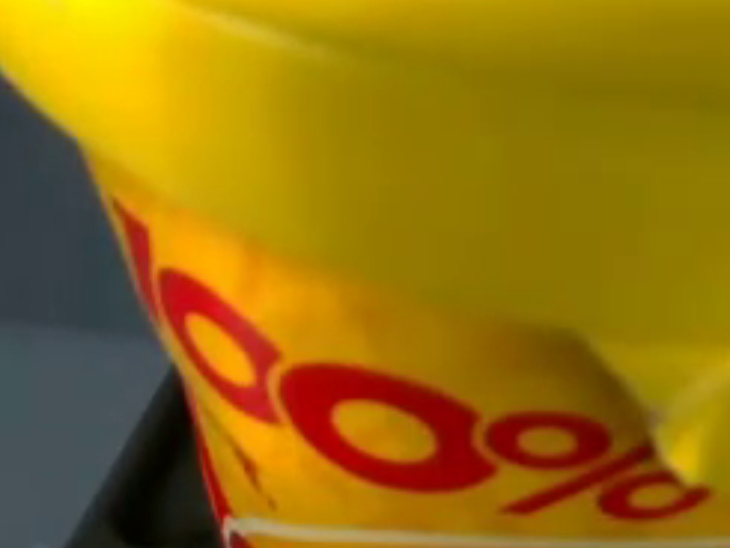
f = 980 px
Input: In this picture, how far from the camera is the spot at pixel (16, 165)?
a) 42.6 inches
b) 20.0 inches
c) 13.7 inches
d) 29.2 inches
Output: c
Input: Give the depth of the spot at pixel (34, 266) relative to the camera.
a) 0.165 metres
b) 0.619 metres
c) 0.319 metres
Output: c
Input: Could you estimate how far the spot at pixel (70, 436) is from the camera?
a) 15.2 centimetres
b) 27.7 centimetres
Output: b
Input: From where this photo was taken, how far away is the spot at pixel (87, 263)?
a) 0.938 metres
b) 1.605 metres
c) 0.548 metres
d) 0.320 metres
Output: d
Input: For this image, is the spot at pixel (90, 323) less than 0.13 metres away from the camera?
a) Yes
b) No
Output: b
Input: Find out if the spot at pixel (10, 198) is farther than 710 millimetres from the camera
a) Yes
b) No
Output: b
